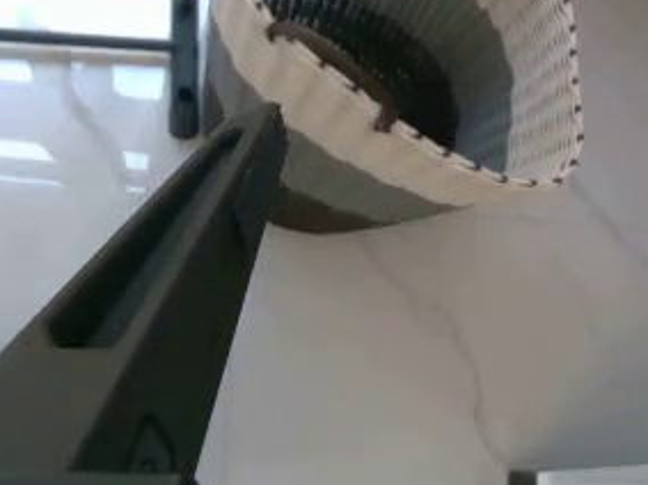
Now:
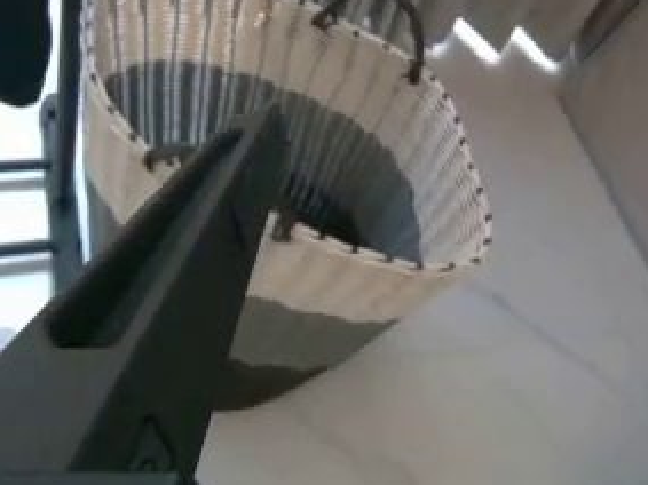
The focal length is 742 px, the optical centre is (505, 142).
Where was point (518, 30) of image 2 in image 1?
out of view
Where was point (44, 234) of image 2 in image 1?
[166, 35]
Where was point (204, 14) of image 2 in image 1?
out of view
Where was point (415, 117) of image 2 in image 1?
[532, 10]
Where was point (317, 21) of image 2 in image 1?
out of view
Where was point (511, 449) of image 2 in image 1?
[550, 319]
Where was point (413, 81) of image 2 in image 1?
out of view
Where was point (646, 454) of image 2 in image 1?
out of view
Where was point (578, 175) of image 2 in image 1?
out of view
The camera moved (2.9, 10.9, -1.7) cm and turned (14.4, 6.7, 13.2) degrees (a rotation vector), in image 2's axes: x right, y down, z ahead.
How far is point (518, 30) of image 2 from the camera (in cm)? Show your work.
In image 1: out of view, so can't triangulate
Estimated depth: about 187.2 cm
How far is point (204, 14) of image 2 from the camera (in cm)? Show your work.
In image 1: out of view, so can't triangulate
Estimated depth: about 90.5 cm
